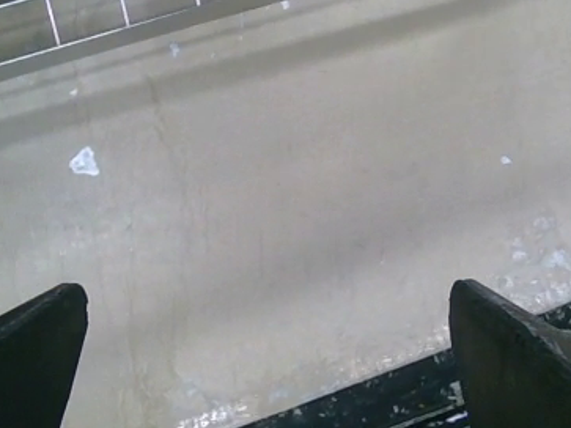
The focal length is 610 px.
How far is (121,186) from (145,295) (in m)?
0.066

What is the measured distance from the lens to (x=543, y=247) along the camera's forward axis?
0.377m

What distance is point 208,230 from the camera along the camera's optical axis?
367 mm

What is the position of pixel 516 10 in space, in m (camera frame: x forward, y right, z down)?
(0.370, 0.144, -0.126)

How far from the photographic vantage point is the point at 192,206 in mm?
366

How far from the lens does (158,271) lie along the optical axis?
367 millimetres

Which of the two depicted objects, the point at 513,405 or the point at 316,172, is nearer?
the point at 513,405

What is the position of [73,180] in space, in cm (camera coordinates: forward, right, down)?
(36.3, -12.5, -2.0)

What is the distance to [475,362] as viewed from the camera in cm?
12.7

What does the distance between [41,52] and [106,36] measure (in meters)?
0.034

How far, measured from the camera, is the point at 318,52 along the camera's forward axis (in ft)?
1.201

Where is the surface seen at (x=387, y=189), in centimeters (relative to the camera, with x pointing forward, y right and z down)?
(37.1, 6.2, -1.5)

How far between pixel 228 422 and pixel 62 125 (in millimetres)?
203

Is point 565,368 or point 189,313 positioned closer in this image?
point 565,368

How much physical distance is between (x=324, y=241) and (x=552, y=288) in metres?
0.147

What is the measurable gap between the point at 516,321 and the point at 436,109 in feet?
0.907

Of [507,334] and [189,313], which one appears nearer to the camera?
[507,334]

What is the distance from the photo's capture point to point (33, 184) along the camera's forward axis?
0.362 meters

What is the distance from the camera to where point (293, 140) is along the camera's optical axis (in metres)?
0.367

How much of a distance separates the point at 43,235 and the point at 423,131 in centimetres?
23.6

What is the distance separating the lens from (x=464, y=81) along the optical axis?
1.216 feet
